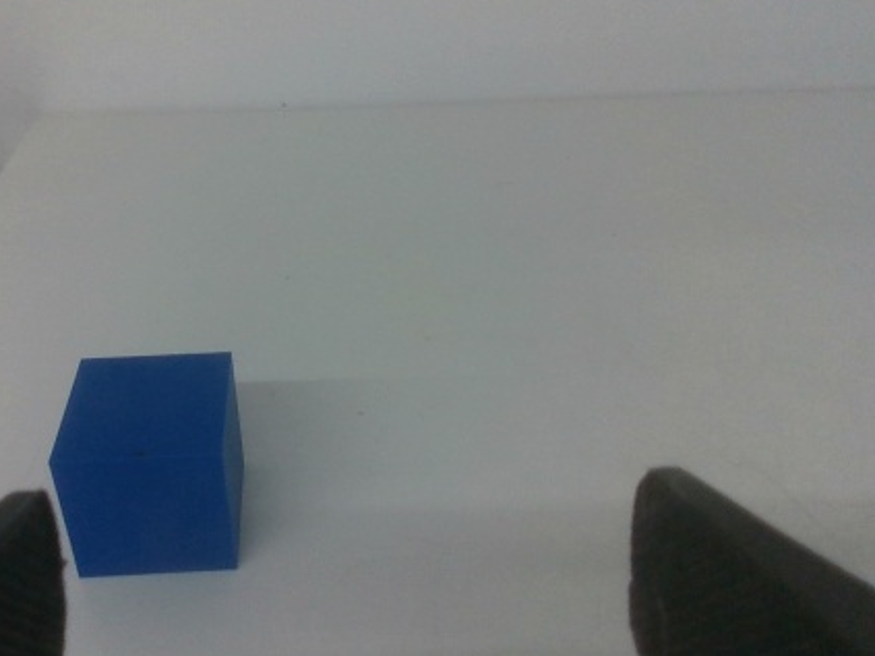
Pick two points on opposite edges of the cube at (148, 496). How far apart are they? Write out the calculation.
True span ≈ 6.9 cm
Edges: (141, 356), (152, 575)
Apparent span = sqrt((152 - 141)^2 + (575 - 356)^2) = 219 px
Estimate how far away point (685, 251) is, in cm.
44.6
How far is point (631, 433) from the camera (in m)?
0.343
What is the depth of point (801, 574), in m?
0.088
